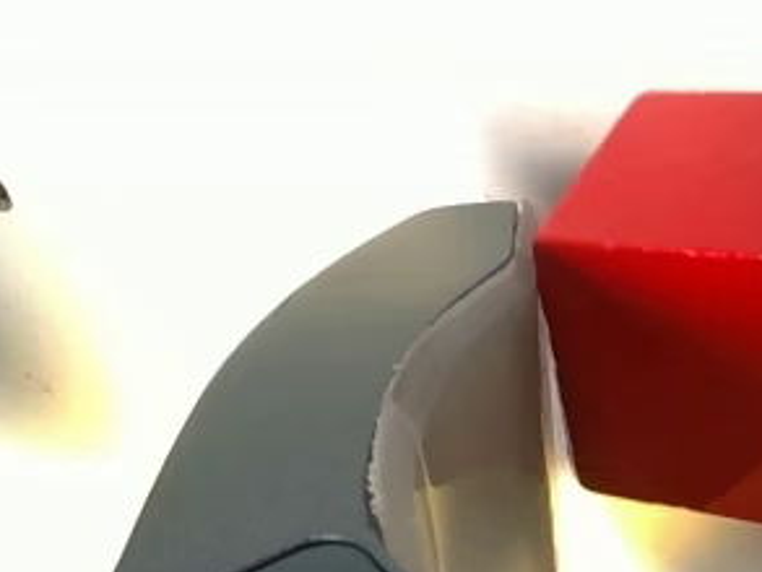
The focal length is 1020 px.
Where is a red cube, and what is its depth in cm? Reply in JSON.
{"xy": [747, 313], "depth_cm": 10.7}
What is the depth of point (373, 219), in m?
0.179
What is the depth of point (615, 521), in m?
0.200
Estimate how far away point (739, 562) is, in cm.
19.2
